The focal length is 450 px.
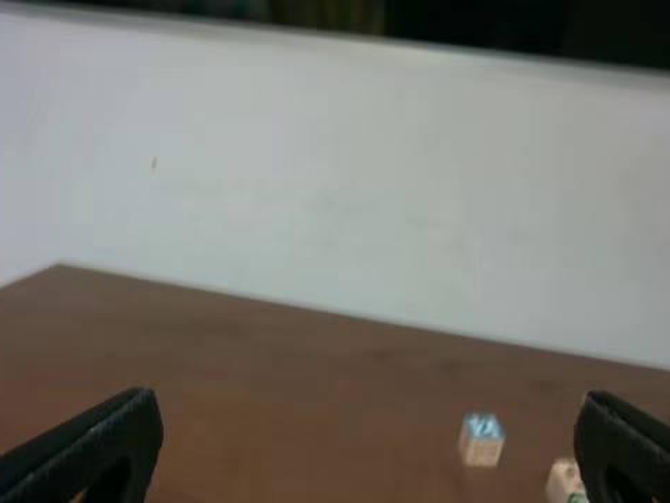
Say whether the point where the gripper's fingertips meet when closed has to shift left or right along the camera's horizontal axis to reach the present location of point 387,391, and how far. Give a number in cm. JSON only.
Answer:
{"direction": "right", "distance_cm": 5.2}

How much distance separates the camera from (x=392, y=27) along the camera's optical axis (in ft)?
1.99

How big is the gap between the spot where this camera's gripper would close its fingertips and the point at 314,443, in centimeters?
34.5

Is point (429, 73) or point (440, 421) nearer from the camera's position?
point (440, 421)

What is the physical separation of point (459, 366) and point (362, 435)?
0.19 meters

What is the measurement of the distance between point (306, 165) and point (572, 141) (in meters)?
0.36

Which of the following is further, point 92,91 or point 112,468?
point 92,91

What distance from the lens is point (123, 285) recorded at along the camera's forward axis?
68.5 cm

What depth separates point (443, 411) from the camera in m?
0.47

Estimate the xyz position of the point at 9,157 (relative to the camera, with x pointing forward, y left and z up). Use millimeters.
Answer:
(748, 515, 149)

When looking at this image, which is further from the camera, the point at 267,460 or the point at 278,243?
the point at 278,243

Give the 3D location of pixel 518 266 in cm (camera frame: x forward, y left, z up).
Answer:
(61.9, -25.8, -2.1)

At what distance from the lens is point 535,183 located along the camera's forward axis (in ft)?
1.92

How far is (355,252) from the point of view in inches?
26.18

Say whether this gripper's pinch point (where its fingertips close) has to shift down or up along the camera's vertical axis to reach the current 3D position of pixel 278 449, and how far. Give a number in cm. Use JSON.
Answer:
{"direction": "down", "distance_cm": 14.0}

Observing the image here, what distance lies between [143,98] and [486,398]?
2.022 feet

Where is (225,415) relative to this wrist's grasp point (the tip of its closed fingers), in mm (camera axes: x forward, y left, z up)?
(340, 108, -121)

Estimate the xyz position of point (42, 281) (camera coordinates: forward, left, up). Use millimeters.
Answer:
(669, 414, -43)

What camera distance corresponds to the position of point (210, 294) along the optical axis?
26.99 inches

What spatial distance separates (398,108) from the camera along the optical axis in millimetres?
600

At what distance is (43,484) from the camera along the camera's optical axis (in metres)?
0.07

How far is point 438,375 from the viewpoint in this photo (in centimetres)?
53.3

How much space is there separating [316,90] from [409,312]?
0.34 m

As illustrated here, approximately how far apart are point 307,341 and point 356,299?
0.433 feet

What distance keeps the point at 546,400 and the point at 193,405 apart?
382 millimetres

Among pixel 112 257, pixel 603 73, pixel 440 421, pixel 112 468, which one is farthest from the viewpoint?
pixel 112 257

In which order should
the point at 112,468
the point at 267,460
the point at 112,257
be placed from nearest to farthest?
1. the point at 112,468
2. the point at 267,460
3. the point at 112,257
